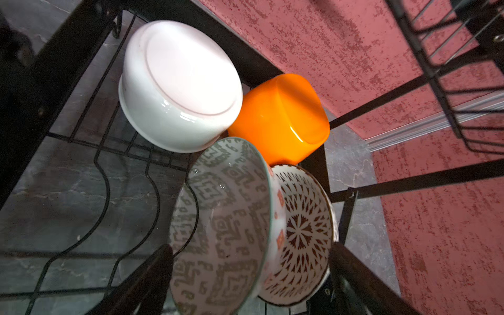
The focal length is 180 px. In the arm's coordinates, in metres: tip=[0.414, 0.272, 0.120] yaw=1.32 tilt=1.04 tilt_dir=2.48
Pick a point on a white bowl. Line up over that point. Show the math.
White bowl: at (181, 94)
Where the gripper would land: (247, 254)
Gap right in the image ~ -0.043 m
Gap up in the image ~ 0.103 m
Image right, in the arm's axes = (cos(yaw), sin(yaw)) = (cos(1.32), sin(1.32)) = (0.248, 0.969)
Image up, in the arm's axes = (-sin(yaw), cos(yaw)) = (-0.969, 0.248)
Move = gap right * image right + gap up * image up = -0.043 * (0.248, 0.969) + 0.103 * (-0.969, 0.248) = (-0.110, -0.016) m
Target = tip + move = (0.414, 0.272) + (-0.110, -0.016) = (0.304, 0.256) m
Distance to move = sqrt((-0.110)**2 + (-0.016)**2) = 0.111 m
Already lined up (within 0.02 m)? 0.111 >= 0.02, so no
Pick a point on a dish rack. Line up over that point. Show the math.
Dish rack: at (67, 54)
Where the gripper would land: (247, 254)
Gap right in the image ~ -0.114 m
Gap up in the image ~ 0.112 m
Image right, in the arm's axes = (cos(yaw), sin(yaw)) = (cos(1.32), sin(1.32)) = (0.248, 0.969)
Image up, in the arm's axes = (-sin(yaw), cos(yaw)) = (-0.969, 0.248)
Move = gap right * image right + gap up * image up = -0.114 * (0.248, 0.969) + 0.112 * (-0.969, 0.248) = (-0.137, -0.083) m
Target = tip + move = (0.414, 0.272) + (-0.137, -0.083) = (0.277, 0.189) m
Distance to move = sqrt((-0.137)**2 + (-0.083)**2) = 0.160 m
Already lined up (within 0.02 m)? 0.160 >= 0.02, so no
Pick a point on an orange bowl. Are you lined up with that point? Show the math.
Orange bowl: at (282, 121)
Where the gripper would land: (247, 254)
Gap right in the image ~ 0.048 m
Gap up in the image ~ 0.103 m
Image right, in the arm's axes = (cos(yaw), sin(yaw)) = (cos(1.32), sin(1.32)) = (0.248, 0.969)
Image up, in the arm's axes = (-sin(yaw), cos(yaw)) = (-0.969, 0.248)
Move = gap right * image right + gap up * image up = 0.048 * (0.248, 0.969) + 0.103 * (-0.969, 0.248) = (-0.088, 0.072) m
Target = tip + move = (0.414, 0.272) + (-0.088, 0.072) = (0.326, 0.344) m
Distance to move = sqrt((-0.088)**2 + 0.072**2) = 0.114 m
Lined up (within 0.02 m)? 0.114 >= 0.02, so no
